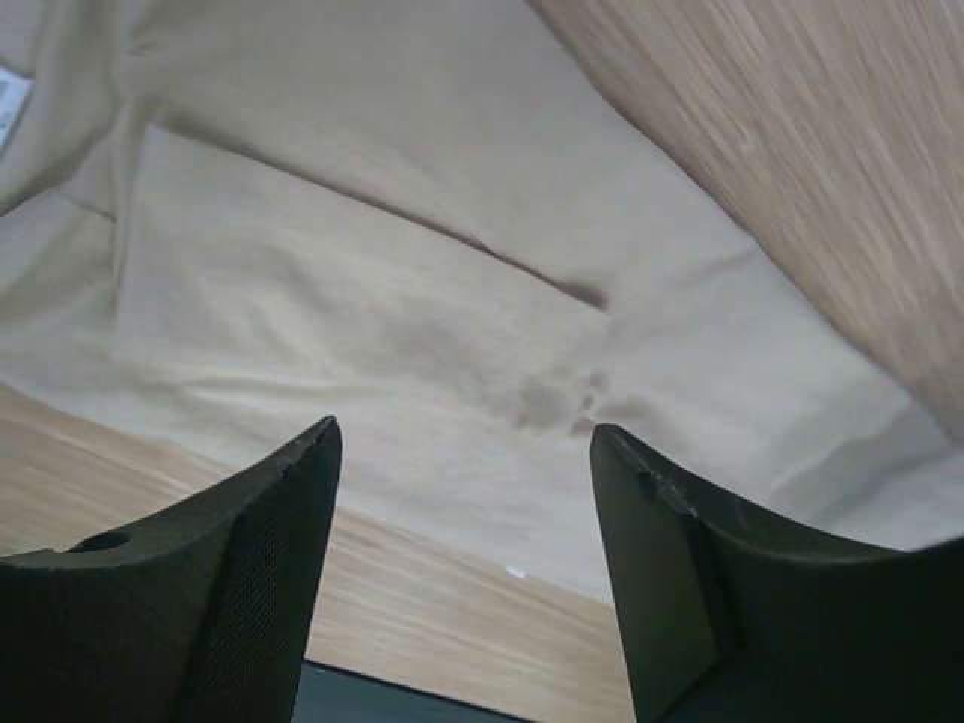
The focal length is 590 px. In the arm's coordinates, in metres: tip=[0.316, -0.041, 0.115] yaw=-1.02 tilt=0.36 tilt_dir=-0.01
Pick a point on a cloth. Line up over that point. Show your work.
Cloth: pixel (377, 214)
Spot straight below the gripper: (422, 272)
Gap right in the image ≈ -0.015 m
Gap up in the image ≈ 0.025 m
Image right, in the arm's axes = (cos(yaw), sin(yaw)) = (cos(-1.02), sin(-1.02)) = (0.523, -0.852)
Image up, in the arm's axes = (-sin(yaw), cos(yaw)) = (0.852, 0.523)
Move = gap right · image right + gap up · image up = -0.015 · (0.523, -0.852) + 0.025 · (0.852, 0.523) = (0.013, 0.026) m
Target = tip + move = (0.316, -0.041) + (0.013, 0.026) = (0.329, -0.015) m
Length of the move = √(0.013² + 0.026²) = 0.029 m
Lined up before the move (within 0.02 m)? 0.029 ≥ 0.02, so no
